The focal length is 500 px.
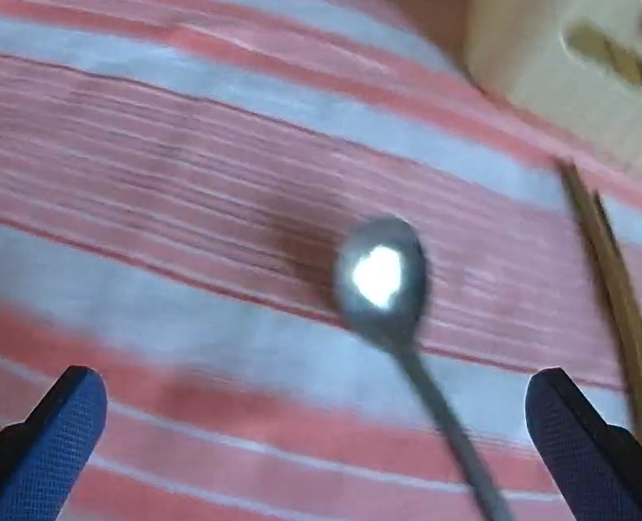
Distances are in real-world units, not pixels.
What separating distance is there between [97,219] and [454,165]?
0.491 feet

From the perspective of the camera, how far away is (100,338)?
5.49 inches

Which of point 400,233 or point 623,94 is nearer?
point 400,233

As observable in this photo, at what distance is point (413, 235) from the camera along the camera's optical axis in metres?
0.164

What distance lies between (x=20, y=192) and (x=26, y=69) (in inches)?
2.75

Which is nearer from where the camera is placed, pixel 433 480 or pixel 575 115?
pixel 433 480

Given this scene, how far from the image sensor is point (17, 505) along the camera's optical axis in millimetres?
65

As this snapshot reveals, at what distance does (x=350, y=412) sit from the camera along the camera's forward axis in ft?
0.489

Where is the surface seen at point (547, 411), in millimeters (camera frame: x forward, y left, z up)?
(97, -48, -33)

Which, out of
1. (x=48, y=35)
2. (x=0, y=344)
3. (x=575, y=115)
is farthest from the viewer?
(x=575, y=115)

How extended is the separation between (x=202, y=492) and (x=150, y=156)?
0.119 m

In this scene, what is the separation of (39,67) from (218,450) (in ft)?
0.578

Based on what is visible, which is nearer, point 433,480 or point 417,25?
point 433,480

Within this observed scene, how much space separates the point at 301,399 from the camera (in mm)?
147

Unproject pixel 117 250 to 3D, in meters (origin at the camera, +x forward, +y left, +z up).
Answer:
(0.155, 0.066, 0.003)

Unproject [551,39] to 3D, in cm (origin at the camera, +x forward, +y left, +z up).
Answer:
(21.3, -11.5, 10.7)

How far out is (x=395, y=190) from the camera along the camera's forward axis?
0.199m

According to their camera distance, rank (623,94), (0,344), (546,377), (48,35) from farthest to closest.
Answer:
1. (623,94)
2. (48,35)
3. (0,344)
4. (546,377)

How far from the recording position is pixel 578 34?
205 mm

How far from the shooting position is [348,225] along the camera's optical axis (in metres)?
0.184

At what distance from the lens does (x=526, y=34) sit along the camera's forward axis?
0.716 feet

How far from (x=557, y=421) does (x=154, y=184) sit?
5.80 inches

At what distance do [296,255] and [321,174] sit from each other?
0.127ft
